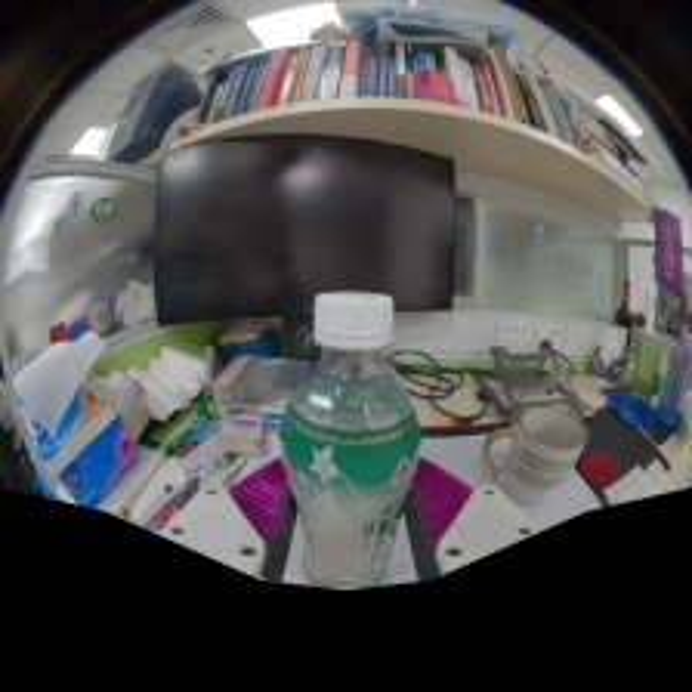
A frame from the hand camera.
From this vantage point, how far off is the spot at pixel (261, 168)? 35.7 centimetres
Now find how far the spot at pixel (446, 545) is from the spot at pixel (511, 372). 47.6 centimetres
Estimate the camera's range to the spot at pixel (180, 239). 35.9 centimetres
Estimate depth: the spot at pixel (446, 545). 6.5 centimetres
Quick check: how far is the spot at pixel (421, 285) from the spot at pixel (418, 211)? 14.0 centimetres
